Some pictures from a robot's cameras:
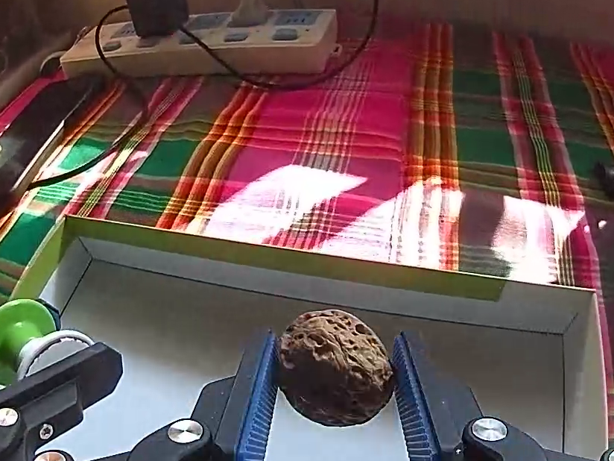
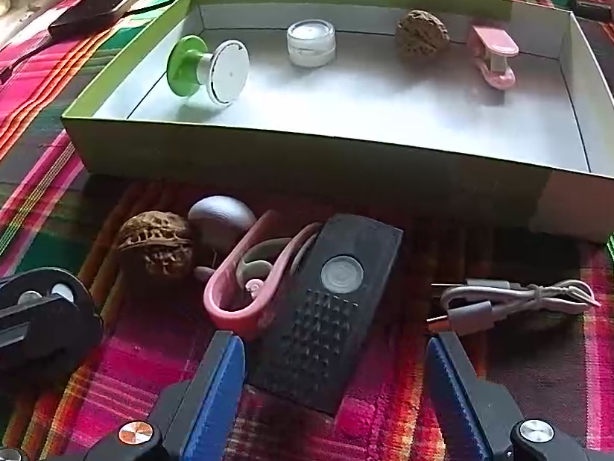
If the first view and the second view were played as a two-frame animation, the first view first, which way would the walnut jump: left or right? Left.
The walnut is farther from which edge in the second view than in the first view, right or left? Right.
